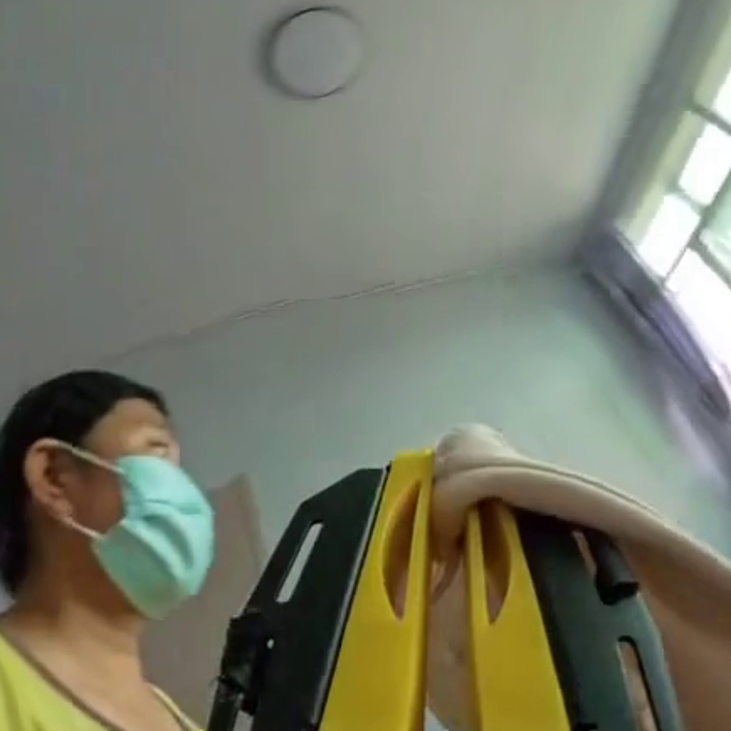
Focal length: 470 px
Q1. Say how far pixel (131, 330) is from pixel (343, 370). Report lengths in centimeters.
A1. That's roughly 112.4 cm.

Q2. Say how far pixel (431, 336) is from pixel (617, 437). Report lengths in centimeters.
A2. That's roughly 114.9 cm.

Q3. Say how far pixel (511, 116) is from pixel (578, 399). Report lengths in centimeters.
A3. That's roughly 150.0 cm.

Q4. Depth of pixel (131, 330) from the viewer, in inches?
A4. Somewhere near 91.8 in.

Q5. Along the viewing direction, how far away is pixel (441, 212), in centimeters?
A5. Looks like 249.2 cm.

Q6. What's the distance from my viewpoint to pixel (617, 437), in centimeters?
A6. Somewhere near 219.3 cm.

